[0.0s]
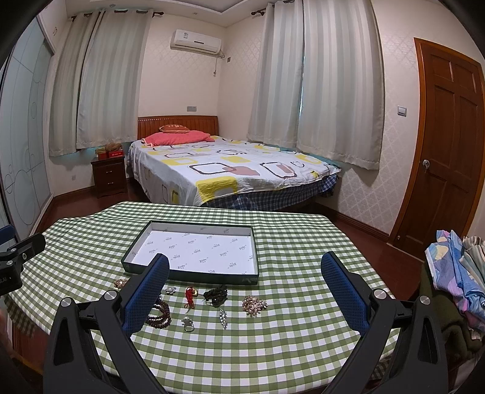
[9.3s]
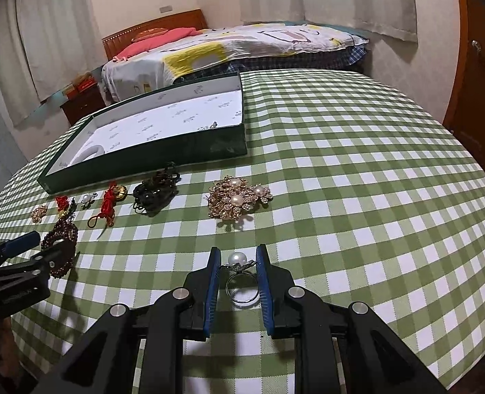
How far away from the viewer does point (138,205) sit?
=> It's about 7.2 inches away.
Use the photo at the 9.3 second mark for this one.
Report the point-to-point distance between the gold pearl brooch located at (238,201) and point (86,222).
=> The distance is about 6.5 inches.
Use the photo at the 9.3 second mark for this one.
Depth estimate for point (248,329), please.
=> 4.0 inches or so.
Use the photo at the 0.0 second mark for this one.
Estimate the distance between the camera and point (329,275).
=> Close to 3.8 inches.
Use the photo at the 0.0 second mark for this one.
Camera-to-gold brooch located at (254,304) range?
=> Somewhere near 12.8 inches.
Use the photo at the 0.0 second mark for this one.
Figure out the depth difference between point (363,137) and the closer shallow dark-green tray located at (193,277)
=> It's 37.6 inches deeper.
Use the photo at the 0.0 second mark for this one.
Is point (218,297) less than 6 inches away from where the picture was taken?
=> No.
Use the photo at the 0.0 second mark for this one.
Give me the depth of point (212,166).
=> Maybe 43.5 inches.
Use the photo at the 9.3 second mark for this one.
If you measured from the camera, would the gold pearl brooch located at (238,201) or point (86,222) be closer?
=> The gold pearl brooch located at (238,201) is in front.
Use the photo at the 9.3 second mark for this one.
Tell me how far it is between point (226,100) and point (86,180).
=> Roughly 9.5 inches in a straight line.
